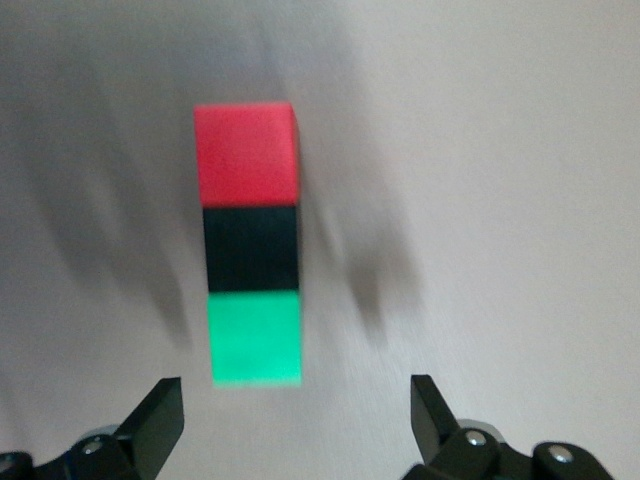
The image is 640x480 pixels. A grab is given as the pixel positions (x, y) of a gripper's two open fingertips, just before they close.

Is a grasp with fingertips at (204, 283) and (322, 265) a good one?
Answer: Yes

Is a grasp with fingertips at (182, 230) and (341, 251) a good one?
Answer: Yes

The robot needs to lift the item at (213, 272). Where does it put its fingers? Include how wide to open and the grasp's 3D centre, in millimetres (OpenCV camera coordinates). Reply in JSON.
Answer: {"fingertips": [[197, 239], [326, 237]], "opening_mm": 55, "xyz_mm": [-26, -1, 167]}

